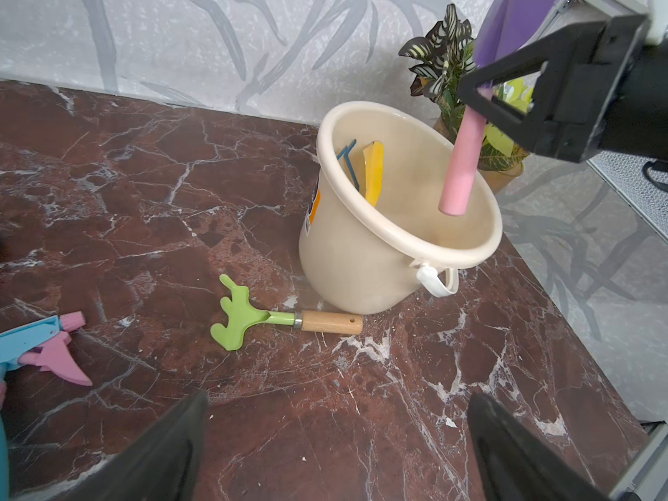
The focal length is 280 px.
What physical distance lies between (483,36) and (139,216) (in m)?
0.40

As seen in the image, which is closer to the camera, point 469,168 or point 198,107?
point 469,168

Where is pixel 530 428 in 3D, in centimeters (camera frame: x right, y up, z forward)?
(27.9, -23.6, 39.9)

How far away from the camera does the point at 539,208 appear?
668 mm

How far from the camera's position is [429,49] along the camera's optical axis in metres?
0.42

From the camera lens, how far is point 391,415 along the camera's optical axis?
334 millimetres

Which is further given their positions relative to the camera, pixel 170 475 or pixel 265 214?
pixel 265 214

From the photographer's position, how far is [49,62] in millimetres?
412

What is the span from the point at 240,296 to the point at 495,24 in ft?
1.09

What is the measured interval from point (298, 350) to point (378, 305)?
0.358 feet

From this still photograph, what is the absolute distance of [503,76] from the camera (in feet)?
0.65

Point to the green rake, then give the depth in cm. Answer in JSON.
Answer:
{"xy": [248, 316], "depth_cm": 32.1}

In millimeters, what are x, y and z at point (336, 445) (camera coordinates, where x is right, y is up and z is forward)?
(3, -191, 294)

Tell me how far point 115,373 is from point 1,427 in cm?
6.9

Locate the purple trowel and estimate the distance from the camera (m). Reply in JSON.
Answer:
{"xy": [460, 169], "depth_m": 0.253}

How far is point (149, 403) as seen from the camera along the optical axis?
255 millimetres

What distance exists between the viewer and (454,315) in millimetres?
462

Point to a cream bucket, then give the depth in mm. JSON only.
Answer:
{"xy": [347, 268], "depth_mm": 302}

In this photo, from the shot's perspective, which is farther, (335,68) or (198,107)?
(335,68)

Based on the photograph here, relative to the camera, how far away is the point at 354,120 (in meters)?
0.33
